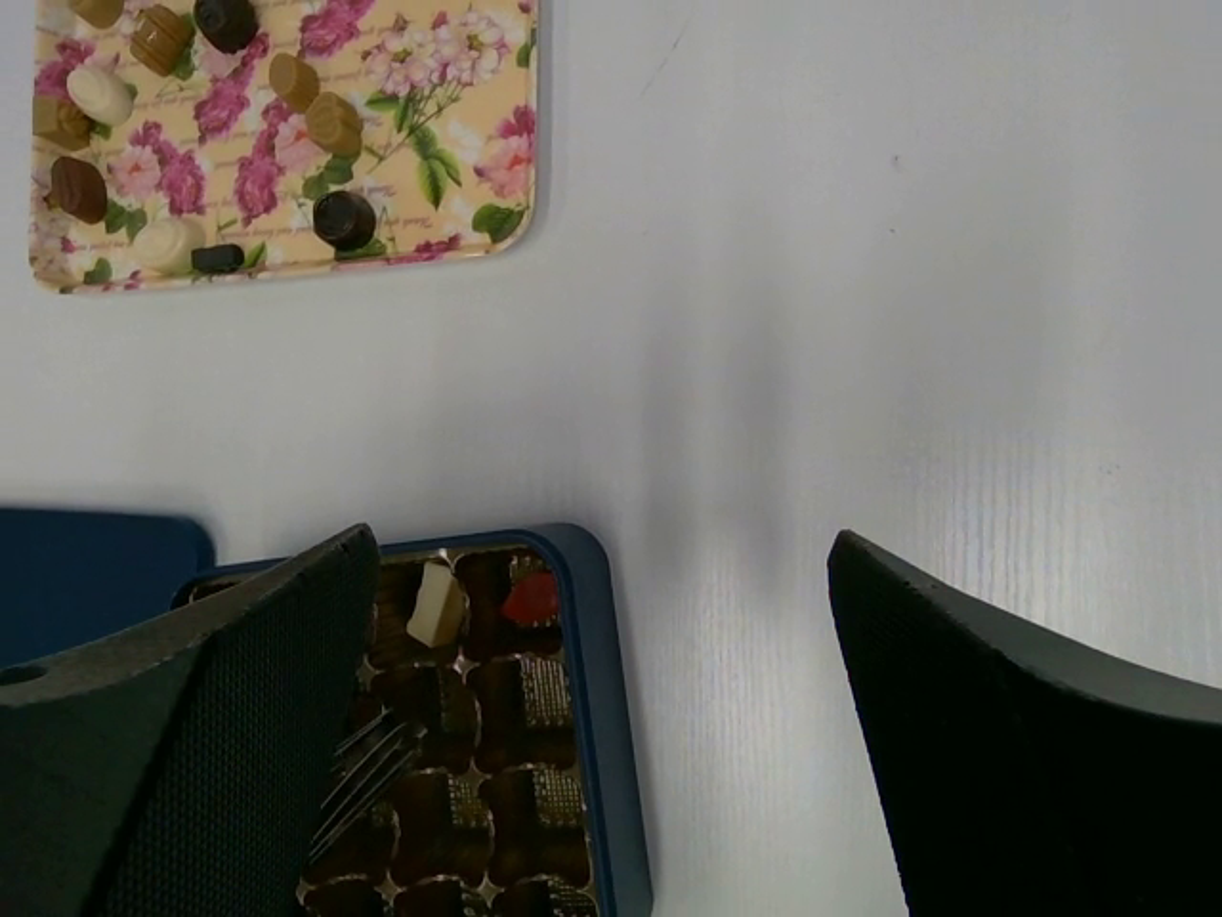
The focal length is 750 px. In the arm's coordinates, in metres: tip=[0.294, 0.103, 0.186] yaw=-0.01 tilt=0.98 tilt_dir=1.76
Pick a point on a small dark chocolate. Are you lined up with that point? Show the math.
Small dark chocolate: at (346, 220)
Going straight down, the gripper lands at: (725, 533)
Offset right in the picture ≈ -0.171 m
Offset up in the picture ≈ 0.144 m
Picture right, in the arm's axes = (cos(yaw), sin(yaw)) = (cos(-0.01), sin(-0.01)) = (1.000, -0.010)
Picture up, in the arm's axes = (-sin(yaw), cos(yaw)) = (0.010, 1.000)
Move = offset right × picture right + offset up × picture up = -0.171 × (1.000, -0.010) + 0.144 × (0.010, 1.000) = (-0.170, 0.146) m
Goal = tip + move = (0.294, 0.103) + (-0.170, 0.146) = (0.124, 0.249) m
Distance to move = √((-0.170)² + 0.146²) = 0.224 m
Lined up (within 0.02 m)? 0.224 ≥ 0.02, so no
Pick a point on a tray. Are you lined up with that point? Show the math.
Tray: at (210, 151)
Going straight down, the gripper lands at: (725, 533)
Offset right in the picture ≈ -0.264 m
Offset up in the picture ≈ 0.195 m
Picture right, in the arm's axes = (cos(yaw), sin(yaw)) = (cos(-0.01), sin(-0.01)) = (1.000, -0.010)
Picture up, in the arm's axes = (-sin(yaw), cos(yaw)) = (0.010, 1.000)
Move = offset right × picture right + offset up × picture up = -0.264 × (1.000, -0.010) + 0.195 × (0.010, 1.000) = (-0.262, 0.198) m
Goal = tip + move = (0.294, 0.103) + (-0.262, 0.198) = (0.032, 0.301) m
Distance to move = √((-0.262)² + 0.198²) = 0.328 m
Lined up (within 0.02 m)? 0.328 ≥ 0.02, so no
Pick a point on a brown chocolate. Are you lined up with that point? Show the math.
Brown chocolate: at (79, 186)
Going straight down, the gripper lands at: (725, 533)
Offset right in the picture ≈ -0.338 m
Offset up in the picture ≈ 0.181 m
Picture right, in the arm's axes = (cos(yaw), sin(yaw)) = (cos(-0.01), sin(-0.01)) = (1.000, -0.010)
Picture up, in the arm's axes = (-sin(yaw), cos(yaw)) = (0.010, 1.000)
Move = offset right × picture right + offset up × picture up = -0.338 × (1.000, -0.010) + 0.181 × (0.010, 1.000) = (-0.336, 0.184) m
Goal = tip + move = (0.294, 0.103) + (-0.336, 0.184) = (-0.042, 0.287) m
Distance to move = √((-0.336)² + 0.184²) = 0.383 m
Lined up (within 0.02 m)? 0.383 ≥ 0.02, so no
